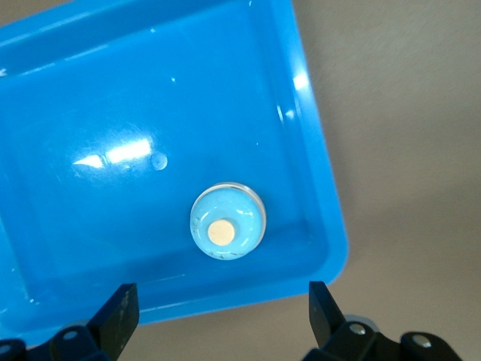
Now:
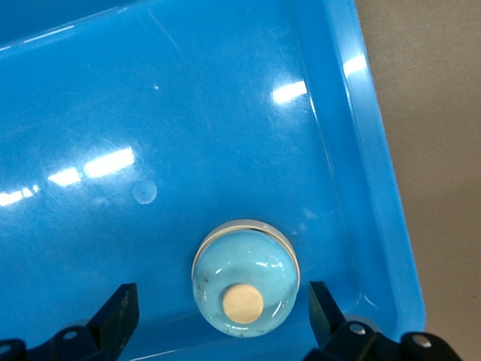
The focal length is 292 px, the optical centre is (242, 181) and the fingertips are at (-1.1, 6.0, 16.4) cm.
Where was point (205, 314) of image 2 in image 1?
[197, 241]
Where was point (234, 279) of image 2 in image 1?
[216, 217]
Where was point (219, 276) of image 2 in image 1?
[206, 216]
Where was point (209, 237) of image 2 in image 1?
[203, 193]
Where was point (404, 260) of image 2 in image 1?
[334, 210]
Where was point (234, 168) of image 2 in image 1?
[222, 144]
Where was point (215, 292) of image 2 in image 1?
[203, 226]
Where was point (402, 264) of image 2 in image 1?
[332, 212]
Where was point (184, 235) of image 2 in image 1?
[186, 193]
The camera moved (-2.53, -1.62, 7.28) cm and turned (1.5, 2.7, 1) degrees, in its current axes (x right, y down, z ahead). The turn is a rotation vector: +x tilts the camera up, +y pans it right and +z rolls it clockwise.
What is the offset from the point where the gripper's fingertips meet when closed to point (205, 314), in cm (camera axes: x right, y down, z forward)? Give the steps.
Match in image 1: (197, 241)
Lens distortion: small
Without the rotation = (197, 241) rotated by (-1.5, -2.7, -1) degrees = (184, 250)
Shift in y = 250 − 314 = -64 px
Pixels from centre = 250 − 181 = 69 px
Depth = (focal length × move down − pixels from centre × move ahead) ÷ shift = (292 × (-1.62) − 69 × 7.28) ÷ (-64) = (-473.04 − 502.32) ÷ (-64) = -975.36 ÷ (-64) = 15.2 cm
Right of the camera = (x − centre x) × depth ÷ focal length = (205 − 242) × 15.2 ÷ 292 = -1.9 cm
Down from the camera = (y − centre y) × depth ÷ focal length = (314 − 181) × 15.2 ÷ 292 = 6.9 cm
Offset = (right, down, depth) − fingertips = (-1.9, 6.9, 15.2) − (-1.1, 6.0, 16.4) = (-0.8, 0.9, -1.2) cm
Would closing now pinch that exact spot? yes
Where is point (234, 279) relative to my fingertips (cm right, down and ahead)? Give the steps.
Match in image 1: (216, 217)
Lens distortion: small
Without the rotation = (216, 217) rotated by (-1.5, -2.7, -1) degrees = (203, 226)
Shift in y = 226 − 279 = -53 px
Pixels from centre = 226 − 181 = 45 px
Depth = (focal length × move down − pixels from centre × move ahead) ÷ shift = (292 × (-1.62) − 45 × 7.28) ÷ (-53) = (-473.04 − 327.6) ÷ (-53) = -800.64 ÷ (-53) = 15.1 cm
Right of the camera = (x − centre x) × depth ÷ focal length = (234 − 242) × 15.1 ÷ 292 = -0.4 cm
Down from the camera = (y − centre y) × depth ÷ focal length = (279 − 181) × 15.1 ÷ 292 = 5.1 cm
Offset = (right, down, depth) − fingertips = (-0.4, 5.1, 15.1) − (-1.1, 6.0, 16.4) = (0.7, -0.9, -1.3) cm
Would closing now pinch that exact spot? maybe
